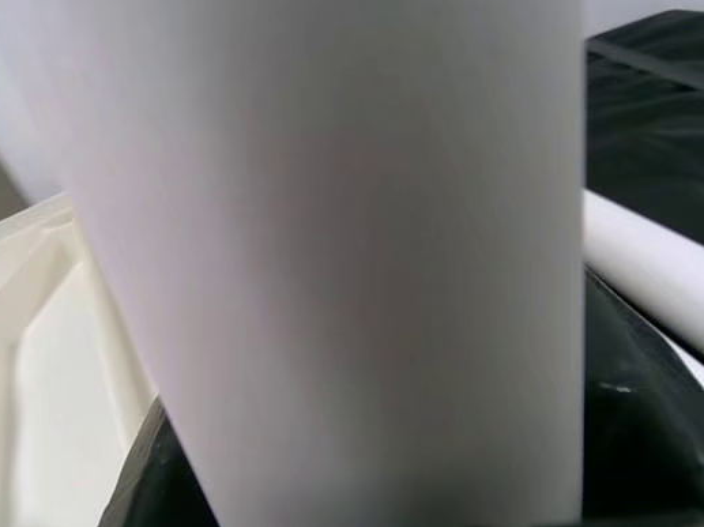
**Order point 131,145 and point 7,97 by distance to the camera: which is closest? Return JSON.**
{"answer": "point 131,145"}

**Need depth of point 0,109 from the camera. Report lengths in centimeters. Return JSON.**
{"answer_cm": 41.6}

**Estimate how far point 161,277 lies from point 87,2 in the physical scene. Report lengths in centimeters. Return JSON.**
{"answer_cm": 2.6}

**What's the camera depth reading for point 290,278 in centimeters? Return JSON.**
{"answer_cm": 5.2}

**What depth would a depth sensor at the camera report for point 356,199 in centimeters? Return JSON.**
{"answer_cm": 4.9}

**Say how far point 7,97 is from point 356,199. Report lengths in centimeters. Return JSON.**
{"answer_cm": 46.8}

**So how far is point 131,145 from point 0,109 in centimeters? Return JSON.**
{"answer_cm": 46.1}

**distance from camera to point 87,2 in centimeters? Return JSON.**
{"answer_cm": 4.3}

